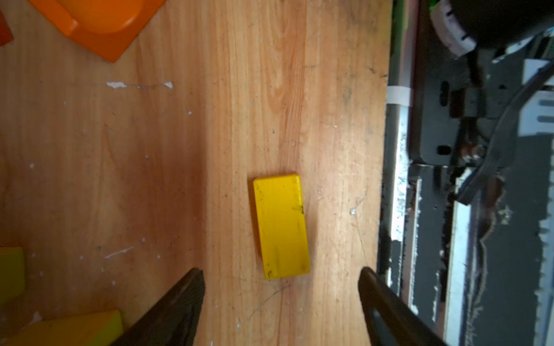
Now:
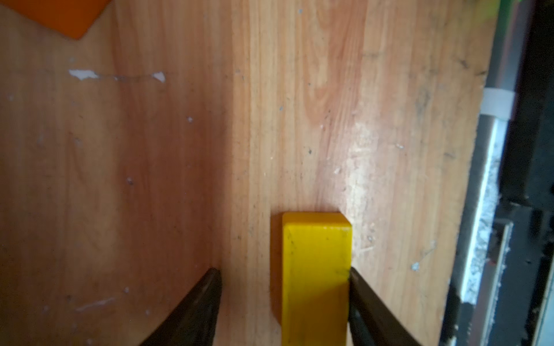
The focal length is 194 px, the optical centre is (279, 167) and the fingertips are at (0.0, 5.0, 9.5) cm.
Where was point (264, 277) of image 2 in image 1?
[245, 225]
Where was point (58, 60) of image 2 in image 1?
[99, 76]
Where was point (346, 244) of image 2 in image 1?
[296, 188]
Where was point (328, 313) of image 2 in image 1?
[292, 239]
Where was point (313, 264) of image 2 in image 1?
[276, 205]
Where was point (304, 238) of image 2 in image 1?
[268, 188]
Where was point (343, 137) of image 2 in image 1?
[295, 121]
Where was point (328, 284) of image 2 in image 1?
[289, 218]
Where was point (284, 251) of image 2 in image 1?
[256, 199]
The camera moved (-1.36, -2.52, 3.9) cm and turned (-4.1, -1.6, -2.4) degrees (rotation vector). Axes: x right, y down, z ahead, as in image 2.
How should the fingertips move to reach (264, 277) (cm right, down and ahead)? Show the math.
Same point in image 1: (245, 225)
Lens distortion: small
Corrected for the turn = (245, 225) rotated by (4.1, 1.6, 2.4) degrees = (249, 209)
Parallax in y = 209 − 277 = -68 px
Pixels from centre = 209 − 167 = 42 px
Depth = (focal length × move down − pixels from centre × move ahead) / parallax = (194 × (-2.52) − 42 × 3.9) / (-68) = (-488.88 − 163.8) / (-68) = -652.68 / (-68) = 9.6 cm
Right of the camera ≈ -0.7 cm
Down from the camera ≈ 5.1 cm
Offset = (right, down, depth) − fingertips = (-0.7, 5.1, 9.6) − (0.0, 5.0, 9.5) = (-0.7, 0.1, 0.1) cm
Between the fingers? yes
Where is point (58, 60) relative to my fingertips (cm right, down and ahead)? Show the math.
Same point in image 1: (99, 76)
Lens distortion: small
Corrected for the turn = (99, 76) rotated by (4.1, 1.6, 2.4) degrees = (107, 53)
Parallax in x = 107 − 58 = 49 px
Pixels from centre = 107 − 279 = -172 px
Depth = (focal length × move right − pixels from centre × move ahead) / parallax = (194 × (-1.36) − (-172) × 3.9) / 49 = (-263.84 − (-670.8)) / 49 = 406.96 / 49 = 8.3 cm
Right of the camera ≈ -9.5 cm
Down from the camera ≈ -4.3 cm
Offset = (right, down, depth) − fingertips = (-9.5, -4.3, 8.3) − (0.0, 5.0, 9.5) = (-9.5, -9.3, -1.2) cm
Between the fingers? no
